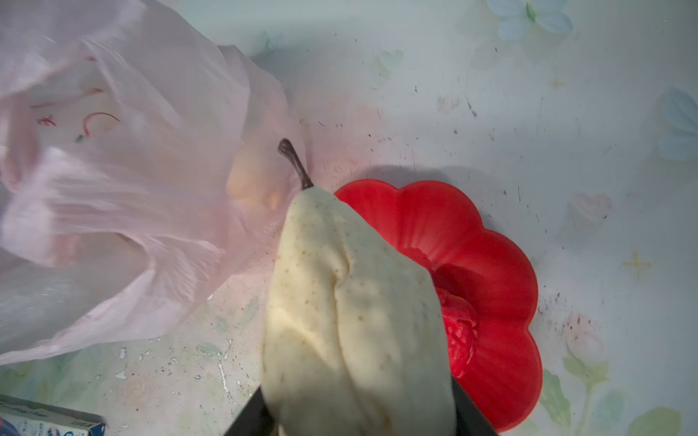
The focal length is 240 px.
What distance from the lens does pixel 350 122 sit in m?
0.347

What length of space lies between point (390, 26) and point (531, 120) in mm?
239

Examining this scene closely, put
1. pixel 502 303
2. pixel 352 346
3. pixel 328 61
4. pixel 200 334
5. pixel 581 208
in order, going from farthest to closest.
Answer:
pixel 328 61, pixel 200 334, pixel 581 208, pixel 502 303, pixel 352 346

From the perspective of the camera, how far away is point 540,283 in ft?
0.865

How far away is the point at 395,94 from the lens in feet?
1.129

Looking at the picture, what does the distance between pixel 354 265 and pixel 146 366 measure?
1.297ft

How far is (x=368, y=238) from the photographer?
0.082 metres

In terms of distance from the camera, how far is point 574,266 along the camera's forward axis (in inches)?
10.31

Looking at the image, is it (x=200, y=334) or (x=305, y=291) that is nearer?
(x=305, y=291)

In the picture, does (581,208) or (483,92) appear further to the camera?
(483,92)

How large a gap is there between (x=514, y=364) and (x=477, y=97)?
292 mm

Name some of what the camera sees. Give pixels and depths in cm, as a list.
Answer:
- flower-shaped plate [491,246]: 23.8 cm
- pear [351,309]: 6.7 cm

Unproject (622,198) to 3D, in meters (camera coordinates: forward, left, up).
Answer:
(0.269, -0.300, 0.026)

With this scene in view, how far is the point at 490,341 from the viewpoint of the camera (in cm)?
22.4

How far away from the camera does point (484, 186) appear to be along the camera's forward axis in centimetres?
29.5

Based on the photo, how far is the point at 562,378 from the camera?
0.795 ft

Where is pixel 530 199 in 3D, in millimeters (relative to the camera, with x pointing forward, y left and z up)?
(284, -209, 26)

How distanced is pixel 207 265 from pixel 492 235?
0.251 m
